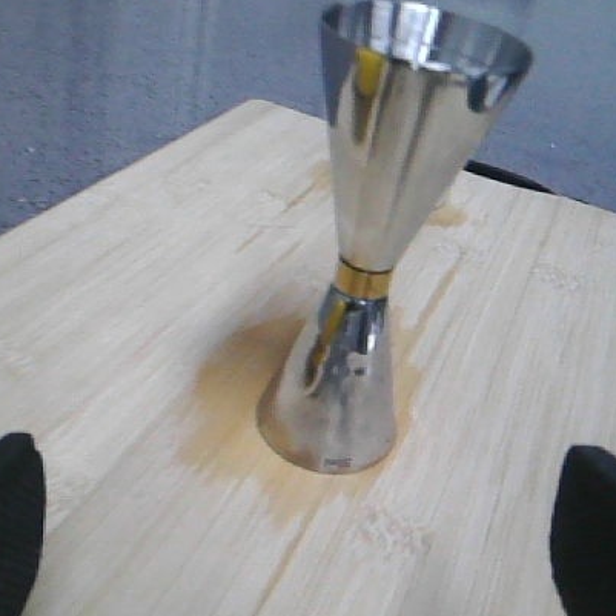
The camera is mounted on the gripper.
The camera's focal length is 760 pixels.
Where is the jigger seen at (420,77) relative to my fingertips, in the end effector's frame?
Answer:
right by 0.9 inches, up by 2.2 inches, forward by 2.1 inches
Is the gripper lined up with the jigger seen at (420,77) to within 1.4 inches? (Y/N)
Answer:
N
